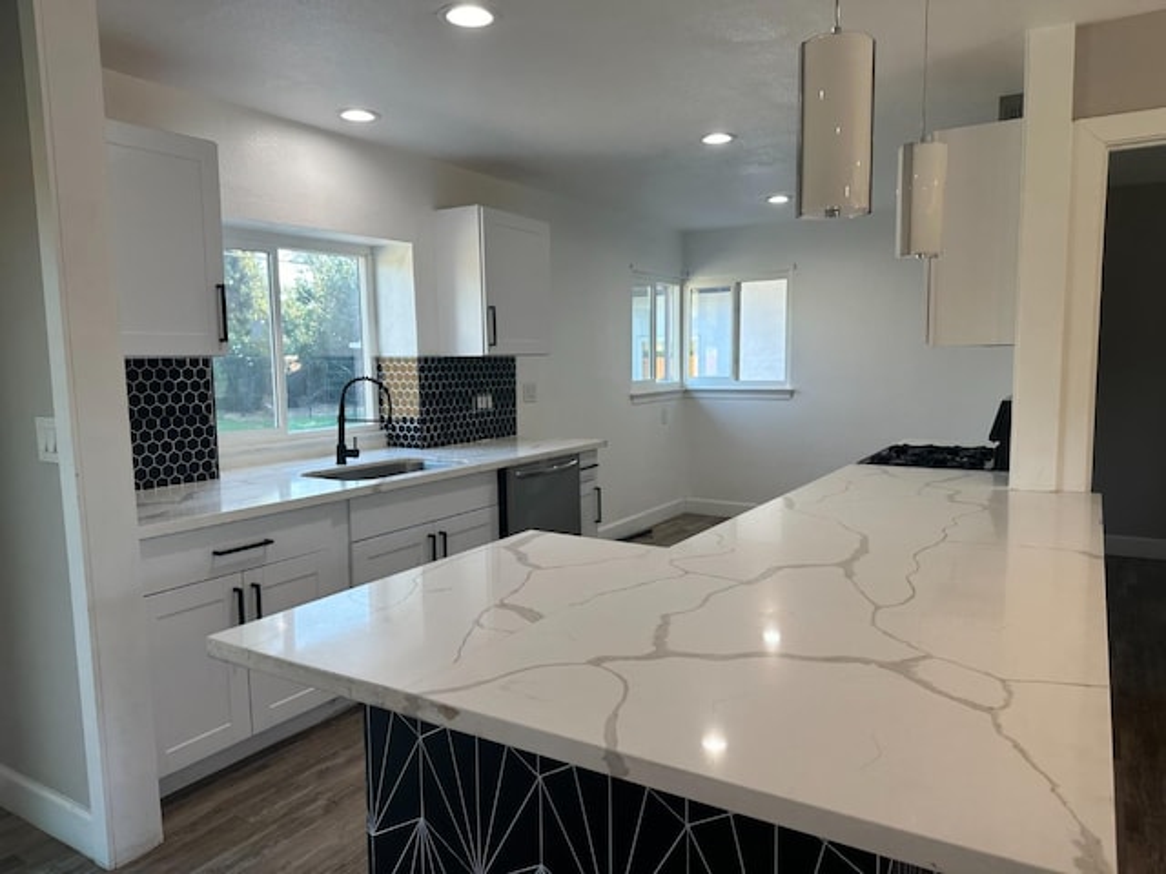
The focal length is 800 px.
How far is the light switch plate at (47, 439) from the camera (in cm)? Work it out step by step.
Opposite edges: (44, 416), (48, 463)
Physical size ≈ 12.3 cm
Size in pixels = √((48 - 44)² + (463 - 416)²) = 47 px
Depth = focal length × physical size / size in pixels = 800 × 12.3 / 47 = 209.4 cm
